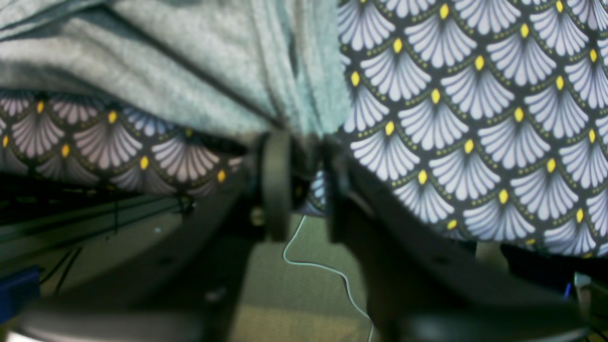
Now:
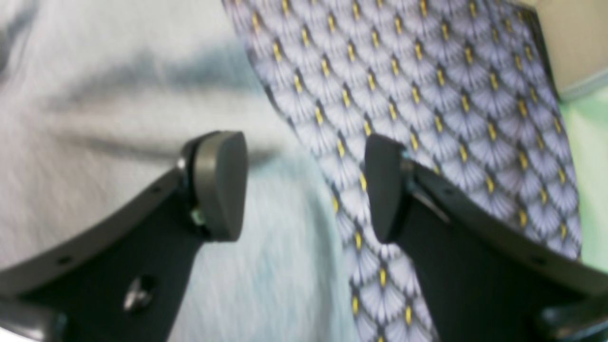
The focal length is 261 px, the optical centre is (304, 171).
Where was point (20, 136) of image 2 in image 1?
out of view
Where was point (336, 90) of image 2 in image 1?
out of view
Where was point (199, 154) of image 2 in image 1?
moved
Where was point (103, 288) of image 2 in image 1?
on the gripper
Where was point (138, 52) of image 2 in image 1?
out of view
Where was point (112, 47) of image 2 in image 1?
out of view
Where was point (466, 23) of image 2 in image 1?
out of view
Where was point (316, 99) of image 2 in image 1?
out of view
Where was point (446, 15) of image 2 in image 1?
out of view
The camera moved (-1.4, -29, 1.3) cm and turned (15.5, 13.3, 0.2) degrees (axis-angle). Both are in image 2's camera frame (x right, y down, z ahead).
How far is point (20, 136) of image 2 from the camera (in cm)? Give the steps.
Match in image 1: out of view, so can't triangulate
Depth by eye ≈ 15.0 cm
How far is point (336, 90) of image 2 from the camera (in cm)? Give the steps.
Match in image 1: out of view, so can't triangulate
Depth by eye ≈ 20.5 cm
